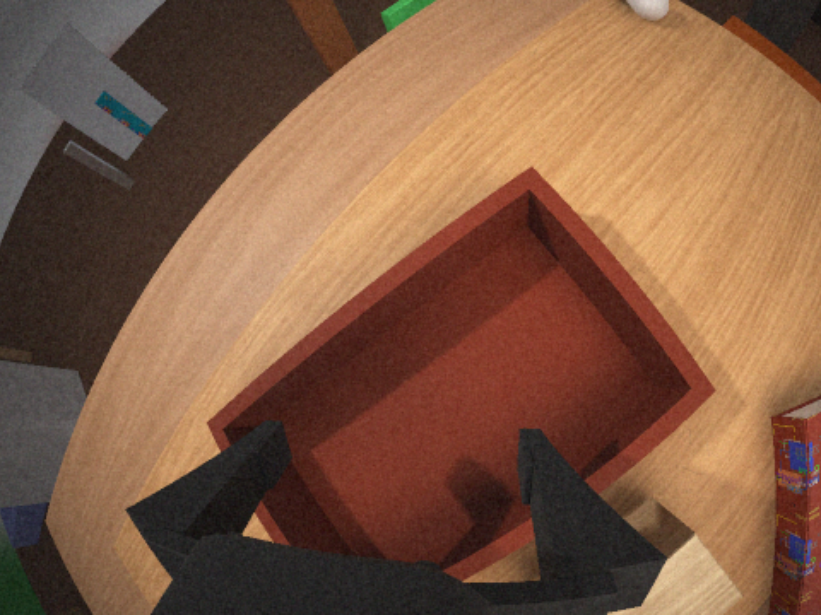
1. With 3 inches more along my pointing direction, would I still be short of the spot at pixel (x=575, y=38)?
Yes
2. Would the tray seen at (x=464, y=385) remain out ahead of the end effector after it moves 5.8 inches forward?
No
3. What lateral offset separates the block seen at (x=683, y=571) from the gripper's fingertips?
4.0 inches right
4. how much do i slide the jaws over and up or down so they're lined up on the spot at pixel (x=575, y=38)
3.7 inches right, 7.5 inches up
